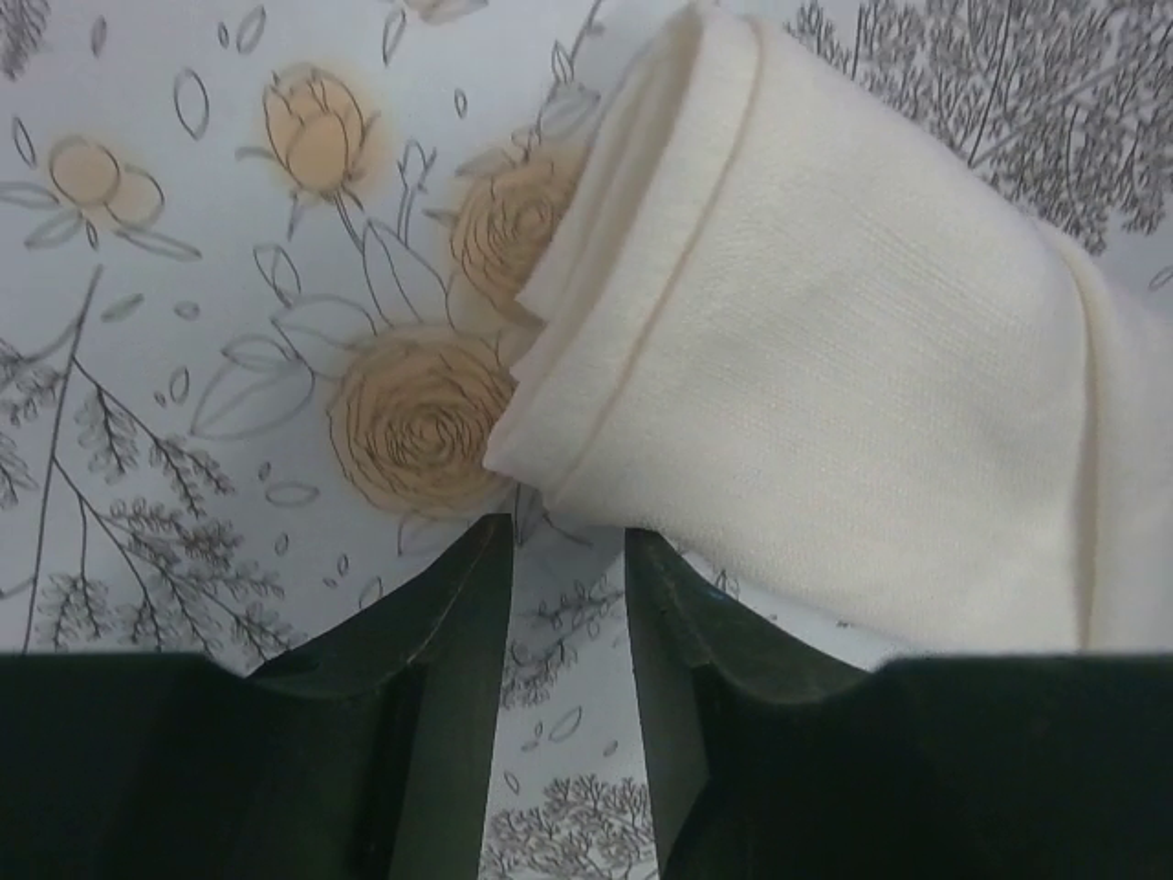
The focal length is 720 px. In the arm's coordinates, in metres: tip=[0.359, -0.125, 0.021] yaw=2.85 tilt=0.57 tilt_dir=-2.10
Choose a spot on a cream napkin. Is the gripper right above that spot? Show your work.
Cream napkin: at (816, 362)
Spot straight below the gripper: (563, 525)
Error right in the picture ≈ 0.044 m
Error up in the picture ≈ 0.037 m
Picture right, in the arm's axes = (cos(yaw), sin(yaw)) = (cos(2.85), sin(2.85)) = (-0.958, 0.287)
Picture up, in the arm's axes = (-sin(yaw), cos(yaw)) = (-0.287, -0.958)
Move = error right × picture right + error up × picture up = 0.044 × (-0.958, 0.287) + 0.037 × (-0.287, -0.958) = (-0.053, -0.023) m
New position = tip + move = (0.359, -0.125) + (-0.053, -0.023) = (0.306, -0.148) m
Distance to move = √((-0.053)² + (-0.023)²) = 0.058 m
Lined up (within 0.02 m)? 0.058 ≥ 0.02, so no
